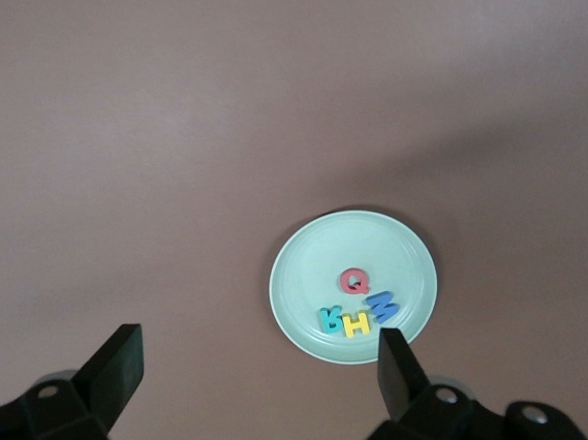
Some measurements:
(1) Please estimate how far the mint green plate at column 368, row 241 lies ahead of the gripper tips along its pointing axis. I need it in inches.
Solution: 12.8 in forward.
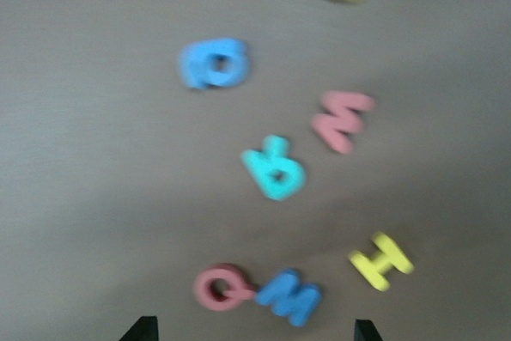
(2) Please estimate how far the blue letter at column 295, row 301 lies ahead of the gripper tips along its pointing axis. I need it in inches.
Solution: 2.7 in forward.
